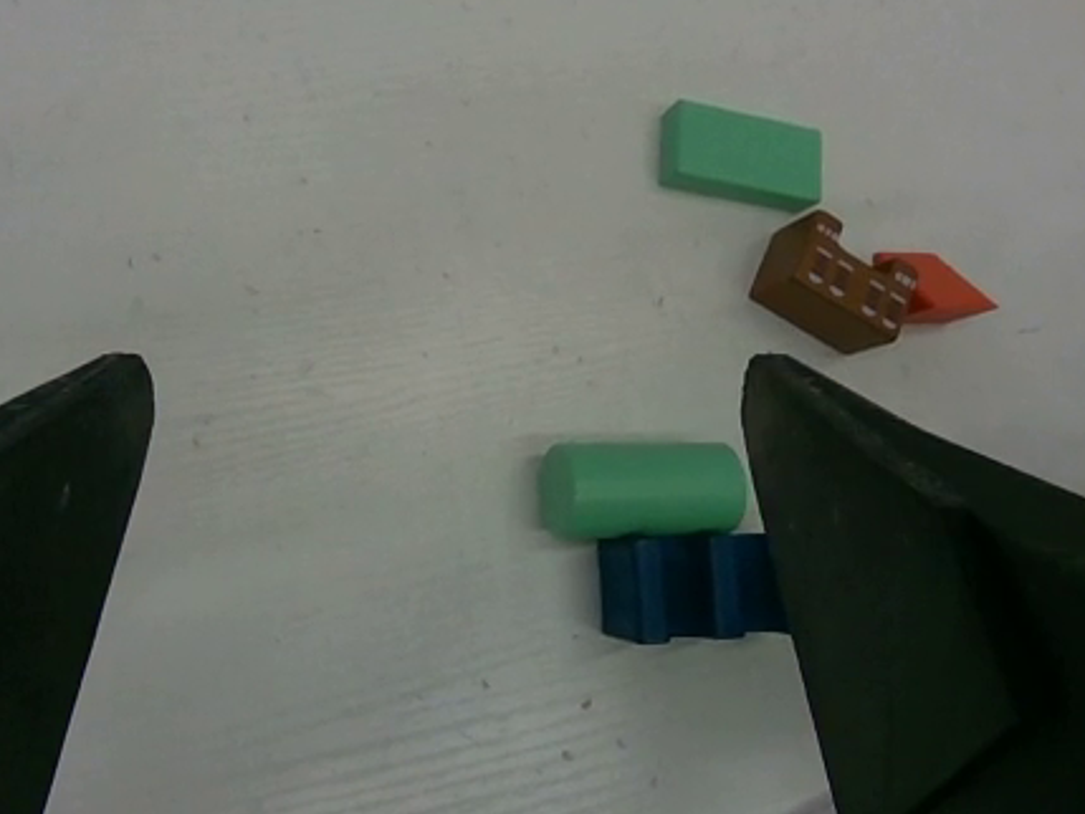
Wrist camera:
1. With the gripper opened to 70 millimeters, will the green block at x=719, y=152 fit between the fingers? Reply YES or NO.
YES
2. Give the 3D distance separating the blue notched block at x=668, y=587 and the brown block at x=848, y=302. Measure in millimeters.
Approx. 115 millimeters
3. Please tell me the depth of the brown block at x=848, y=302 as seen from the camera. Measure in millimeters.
Approx. 335 millimeters
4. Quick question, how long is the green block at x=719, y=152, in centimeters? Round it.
Approx. 6 centimeters
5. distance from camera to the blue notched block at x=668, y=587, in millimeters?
Approx. 296 millimeters
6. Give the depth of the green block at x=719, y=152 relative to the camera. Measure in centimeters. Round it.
Approx. 35 centimeters
